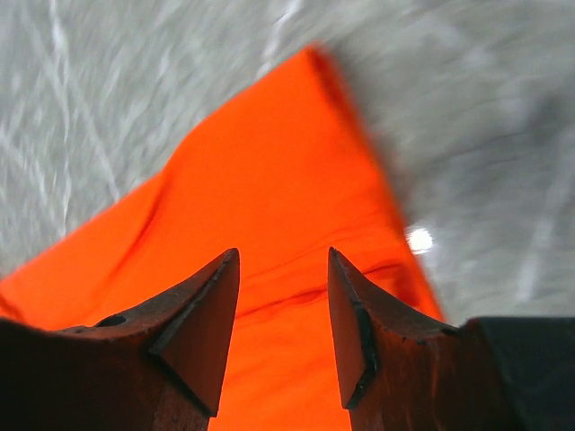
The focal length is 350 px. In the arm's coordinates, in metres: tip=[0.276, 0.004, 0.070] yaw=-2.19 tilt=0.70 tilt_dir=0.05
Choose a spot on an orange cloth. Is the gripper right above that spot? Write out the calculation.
Orange cloth: at (276, 180)
Spot straight below the gripper: (334, 216)
Gap right in the picture ≈ -0.035 m
Gap up in the picture ≈ 0.017 m
Picture right, in the arm's axes = (cos(yaw), sin(yaw)) = (cos(-2.19), sin(-2.19)) = (-0.580, -0.814)
Picture up, in the arm's axes = (-sin(yaw), cos(yaw)) = (0.814, -0.580)
Move = gap right × picture right + gap up × picture up = -0.035 × (-0.580, -0.814) + 0.017 × (0.814, -0.580) = (0.034, 0.019) m
Goal = tip + move = (0.276, 0.004) + (0.034, 0.019) = (0.310, 0.023) m
Length of the move = √(0.034² + 0.019²) = 0.039 m
Lined up (within 0.02 m)? 0.039 ≥ 0.02, so no
